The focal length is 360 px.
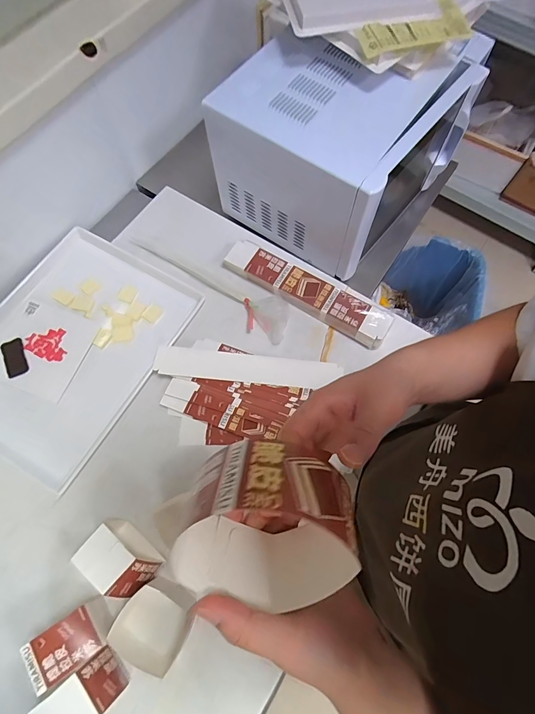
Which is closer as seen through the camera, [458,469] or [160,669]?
[458,469]

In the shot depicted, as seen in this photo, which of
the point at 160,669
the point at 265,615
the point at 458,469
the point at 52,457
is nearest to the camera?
the point at 265,615

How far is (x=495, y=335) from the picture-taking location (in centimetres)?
33.7

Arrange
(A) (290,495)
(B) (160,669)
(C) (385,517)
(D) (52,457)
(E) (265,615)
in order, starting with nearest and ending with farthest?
(A) (290,495), (E) (265,615), (C) (385,517), (B) (160,669), (D) (52,457)

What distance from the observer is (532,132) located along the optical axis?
1.25 metres

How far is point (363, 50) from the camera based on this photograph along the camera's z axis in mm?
553

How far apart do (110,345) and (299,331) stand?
35.3 cm

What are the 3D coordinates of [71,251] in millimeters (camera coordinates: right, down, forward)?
(-399, -216, 779)

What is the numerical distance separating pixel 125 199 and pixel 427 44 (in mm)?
663

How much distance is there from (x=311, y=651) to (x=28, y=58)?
96.7 centimetres

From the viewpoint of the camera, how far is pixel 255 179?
0.67 m

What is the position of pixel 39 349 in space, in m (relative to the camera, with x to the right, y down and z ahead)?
(-0.418, -0.013, 0.705)

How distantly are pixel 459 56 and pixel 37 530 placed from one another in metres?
1.03

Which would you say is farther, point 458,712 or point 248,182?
point 248,182

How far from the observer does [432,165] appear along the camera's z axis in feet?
2.46

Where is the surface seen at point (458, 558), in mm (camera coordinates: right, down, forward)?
(151, 160, 274)

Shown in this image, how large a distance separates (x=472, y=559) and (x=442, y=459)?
0.10 metres

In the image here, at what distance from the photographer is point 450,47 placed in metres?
0.57

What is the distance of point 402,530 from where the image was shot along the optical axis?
33.8 centimetres

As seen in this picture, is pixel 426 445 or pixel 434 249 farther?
pixel 434 249

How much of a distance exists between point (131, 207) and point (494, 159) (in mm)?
1285

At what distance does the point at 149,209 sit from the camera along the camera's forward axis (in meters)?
0.87

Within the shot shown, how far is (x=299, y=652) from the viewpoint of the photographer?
0.22 metres
